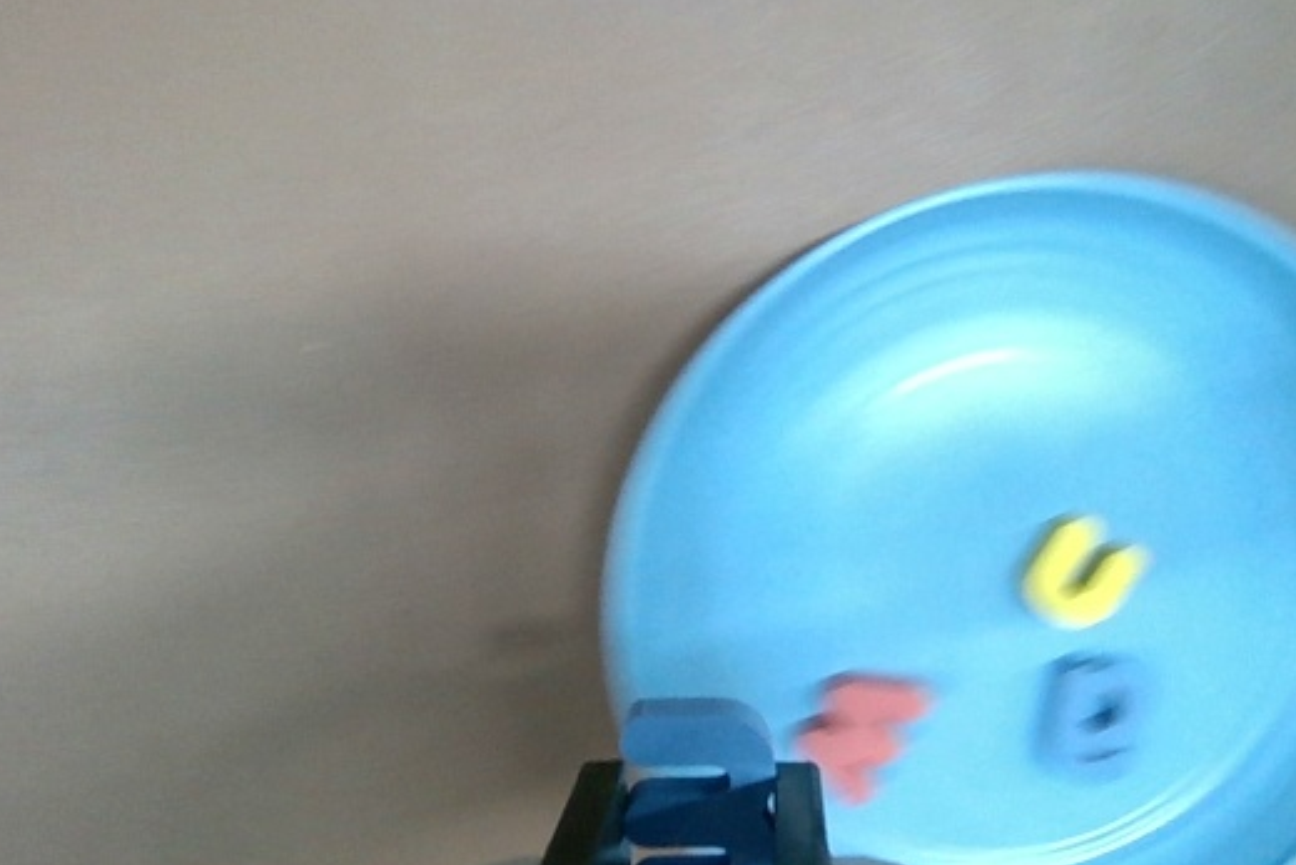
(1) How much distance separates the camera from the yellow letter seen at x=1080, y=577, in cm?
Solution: 24.1 cm.
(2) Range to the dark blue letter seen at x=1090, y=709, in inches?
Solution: 9.8 in from the camera.
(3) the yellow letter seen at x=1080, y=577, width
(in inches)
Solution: About 1.0 in.
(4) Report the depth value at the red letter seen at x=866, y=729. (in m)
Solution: Estimated at 0.243 m.
